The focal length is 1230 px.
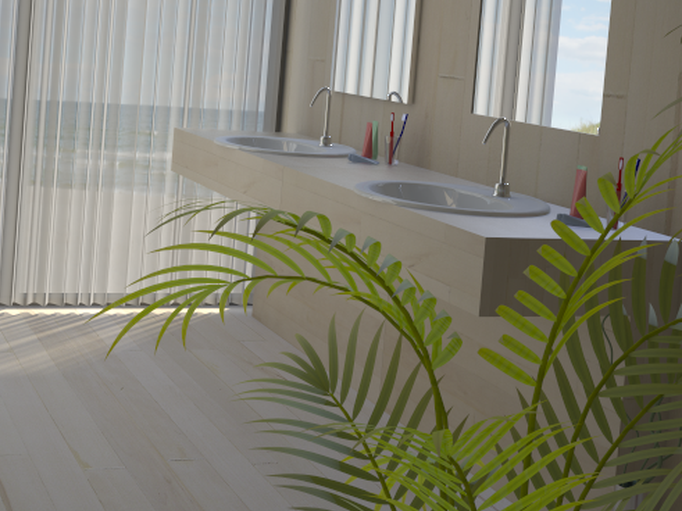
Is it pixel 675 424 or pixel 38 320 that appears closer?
pixel 675 424

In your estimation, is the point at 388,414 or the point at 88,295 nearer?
the point at 388,414

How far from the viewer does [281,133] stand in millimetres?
5005

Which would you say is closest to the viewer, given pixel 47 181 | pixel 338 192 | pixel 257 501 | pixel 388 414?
pixel 257 501

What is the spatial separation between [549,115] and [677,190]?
22.4 inches

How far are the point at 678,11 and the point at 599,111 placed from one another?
382mm

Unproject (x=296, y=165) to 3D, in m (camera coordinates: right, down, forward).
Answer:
(-0.14, -0.28, 3.85)

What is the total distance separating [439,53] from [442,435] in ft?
9.85

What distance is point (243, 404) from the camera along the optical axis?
13.1ft

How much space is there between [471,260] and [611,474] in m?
0.63

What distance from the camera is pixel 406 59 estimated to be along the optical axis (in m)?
4.17

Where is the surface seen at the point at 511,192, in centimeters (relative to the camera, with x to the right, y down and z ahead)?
(47, -18, 349)

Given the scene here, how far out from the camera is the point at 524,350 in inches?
54.2

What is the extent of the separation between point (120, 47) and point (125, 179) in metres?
0.54

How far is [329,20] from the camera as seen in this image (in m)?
4.80

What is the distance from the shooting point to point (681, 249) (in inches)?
117

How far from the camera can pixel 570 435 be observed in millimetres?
3159

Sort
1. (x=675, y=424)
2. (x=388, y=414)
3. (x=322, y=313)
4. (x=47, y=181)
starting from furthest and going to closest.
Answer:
(x=47, y=181)
(x=322, y=313)
(x=388, y=414)
(x=675, y=424)

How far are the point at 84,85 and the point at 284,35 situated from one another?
91 centimetres

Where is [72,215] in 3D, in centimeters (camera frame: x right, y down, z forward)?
(-108, -15, 491)

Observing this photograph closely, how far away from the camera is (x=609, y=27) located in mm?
3197

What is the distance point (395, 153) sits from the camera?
4.09 m

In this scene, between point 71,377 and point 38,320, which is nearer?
point 71,377
